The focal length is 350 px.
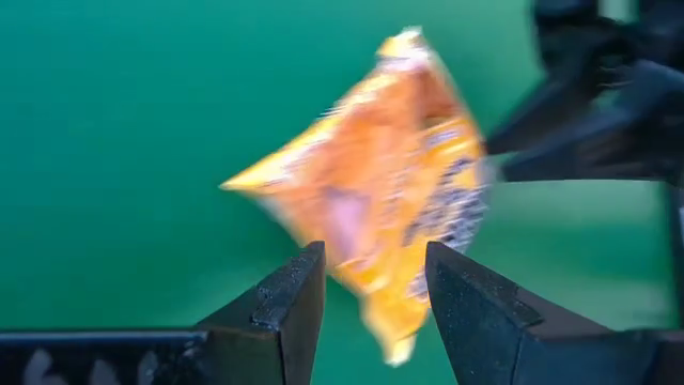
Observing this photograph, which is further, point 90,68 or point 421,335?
point 421,335

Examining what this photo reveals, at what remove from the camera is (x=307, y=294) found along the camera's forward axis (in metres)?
0.077

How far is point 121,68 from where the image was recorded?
153mm

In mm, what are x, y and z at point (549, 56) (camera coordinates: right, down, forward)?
(116, -79, 195)

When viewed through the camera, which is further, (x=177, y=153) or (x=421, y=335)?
(x=421, y=335)

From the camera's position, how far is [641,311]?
1.179 ft

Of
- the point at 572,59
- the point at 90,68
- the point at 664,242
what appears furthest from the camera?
the point at 664,242

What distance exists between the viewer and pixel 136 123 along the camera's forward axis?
0.154 m

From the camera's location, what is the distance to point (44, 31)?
0.464ft

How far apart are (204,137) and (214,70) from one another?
3.5cm

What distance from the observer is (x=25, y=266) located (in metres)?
0.134

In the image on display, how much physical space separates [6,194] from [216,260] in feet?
0.273

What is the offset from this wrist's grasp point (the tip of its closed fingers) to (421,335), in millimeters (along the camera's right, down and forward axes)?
(39, 70, 111)

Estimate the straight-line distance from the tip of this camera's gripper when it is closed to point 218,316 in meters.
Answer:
0.057

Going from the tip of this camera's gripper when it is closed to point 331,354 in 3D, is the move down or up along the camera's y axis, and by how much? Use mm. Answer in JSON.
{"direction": "down", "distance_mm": 69}

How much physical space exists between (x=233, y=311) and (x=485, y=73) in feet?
0.865

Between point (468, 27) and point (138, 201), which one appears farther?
point (468, 27)

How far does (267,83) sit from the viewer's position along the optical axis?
0.183 m

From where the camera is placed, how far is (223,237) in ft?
0.554

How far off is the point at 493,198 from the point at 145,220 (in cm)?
22.6

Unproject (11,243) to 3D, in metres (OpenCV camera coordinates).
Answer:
(-0.129, 0.018, 0.133)

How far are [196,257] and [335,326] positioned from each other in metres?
0.084

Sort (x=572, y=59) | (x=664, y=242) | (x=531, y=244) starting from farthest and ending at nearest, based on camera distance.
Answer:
(x=664, y=242)
(x=531, y=244)
(x=572, y=59)

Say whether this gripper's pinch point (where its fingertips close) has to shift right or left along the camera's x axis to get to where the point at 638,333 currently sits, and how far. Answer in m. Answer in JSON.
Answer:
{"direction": "right", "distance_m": 0.022}

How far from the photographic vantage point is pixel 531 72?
0.291 meters

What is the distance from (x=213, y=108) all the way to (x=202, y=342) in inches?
6.11

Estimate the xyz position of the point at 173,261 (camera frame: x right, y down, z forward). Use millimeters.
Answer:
(-79, 30, 158)
